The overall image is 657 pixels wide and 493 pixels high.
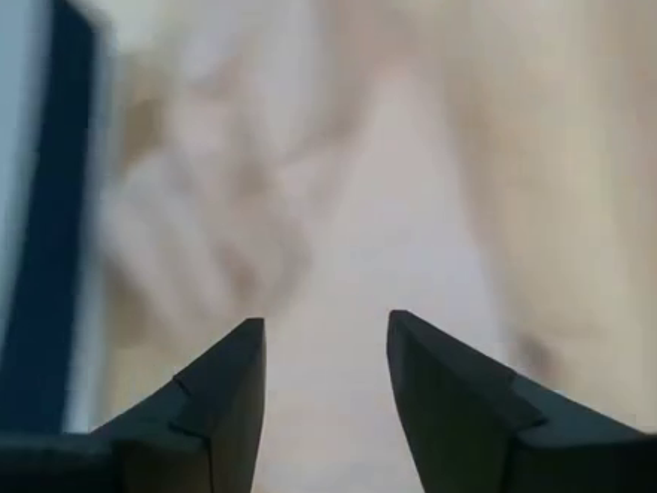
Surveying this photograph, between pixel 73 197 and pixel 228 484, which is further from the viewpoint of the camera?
pixel 73 197

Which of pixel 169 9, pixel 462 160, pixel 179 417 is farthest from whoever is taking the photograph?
pixel 169 9

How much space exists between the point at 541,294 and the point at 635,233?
0.155 feet

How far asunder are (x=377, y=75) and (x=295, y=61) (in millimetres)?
65

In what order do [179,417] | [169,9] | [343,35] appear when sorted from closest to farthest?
[179,417] → [343,35] → [169,9]

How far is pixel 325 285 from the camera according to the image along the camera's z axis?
274 millimetres

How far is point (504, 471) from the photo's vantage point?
0.061m

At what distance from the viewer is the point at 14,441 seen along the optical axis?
0.032 metres

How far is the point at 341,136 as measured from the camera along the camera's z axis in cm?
30.2

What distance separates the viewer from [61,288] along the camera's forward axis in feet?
0.930

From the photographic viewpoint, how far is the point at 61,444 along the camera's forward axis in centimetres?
3.2

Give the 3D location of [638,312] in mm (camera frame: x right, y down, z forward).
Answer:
(131, 28, 216)

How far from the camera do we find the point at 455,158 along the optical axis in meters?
0.269

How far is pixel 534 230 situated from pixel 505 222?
13 millimetres

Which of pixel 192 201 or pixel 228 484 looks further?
pixel 192 201

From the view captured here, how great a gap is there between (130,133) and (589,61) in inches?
12.41

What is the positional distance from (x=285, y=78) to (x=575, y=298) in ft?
0.741

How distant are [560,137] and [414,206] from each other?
7.8cm

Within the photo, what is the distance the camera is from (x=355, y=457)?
0.779 ft

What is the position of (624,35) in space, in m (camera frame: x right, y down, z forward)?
(0.147, -0.106, 0.257)

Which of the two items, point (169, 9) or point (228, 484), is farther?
point (169, 9)

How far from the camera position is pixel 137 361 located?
1.000ft

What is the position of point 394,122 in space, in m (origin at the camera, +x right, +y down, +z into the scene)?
(0.038, -0.073, 0.291)
